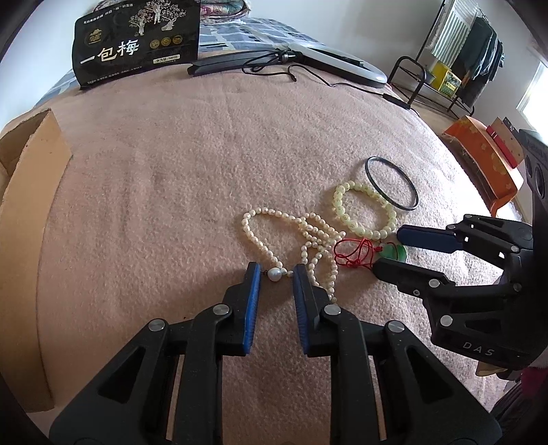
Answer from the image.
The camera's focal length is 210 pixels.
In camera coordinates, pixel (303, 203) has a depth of 16 cm.
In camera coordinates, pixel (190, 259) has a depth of 12 cm.
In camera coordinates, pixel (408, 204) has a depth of 18 cm.
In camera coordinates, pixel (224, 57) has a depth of 25 cm.
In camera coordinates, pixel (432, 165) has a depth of 24 cm.
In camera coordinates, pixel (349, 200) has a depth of 17 cm.
